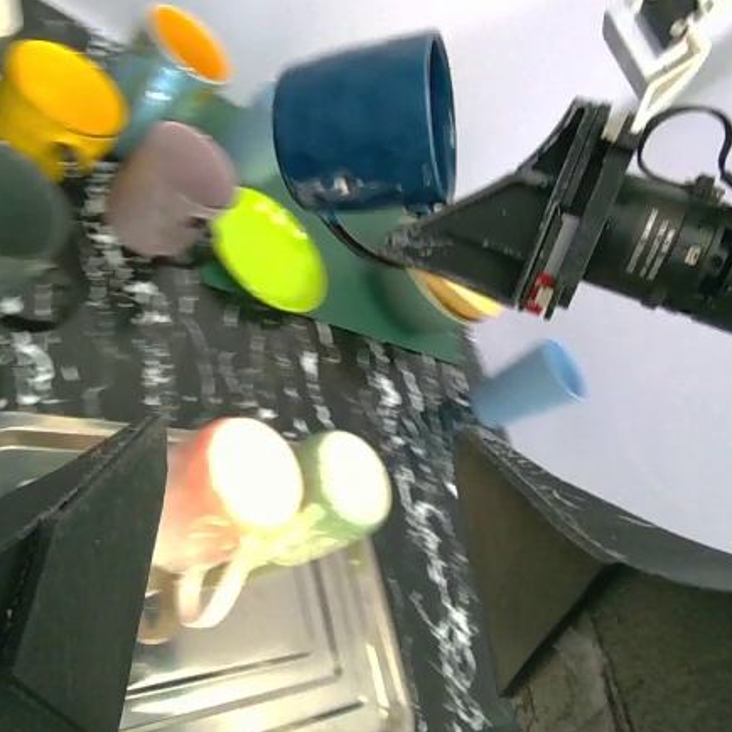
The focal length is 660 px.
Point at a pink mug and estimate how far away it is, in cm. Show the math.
Pixel: (236, 486)
Edge pixels: (212, 625), (244, 419)
Size in the image = √((244 − 212)² + (625 − 419)²) = 208 px
Real size ≈ 13.0 cm
Depth = focal length × real size ÷ size in the image = 660 × 13.0 ÷ 208 = 41.2 cm
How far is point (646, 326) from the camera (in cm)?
88.2
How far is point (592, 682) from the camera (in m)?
0.078
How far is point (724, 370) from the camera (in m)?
0.805
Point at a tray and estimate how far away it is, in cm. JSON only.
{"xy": [299, 672], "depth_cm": 48.2}
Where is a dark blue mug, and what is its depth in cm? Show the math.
Pixel: (363, 115)
Edge pixels: (364, 46), (364, 209)
Size in the image = 209 − 46 = 163 px
Real size ≈ 8.0 cm
Depth = focal length × real size ÷ size in the image = 660 × 8.0 ÷ 163 = 32.4 cm
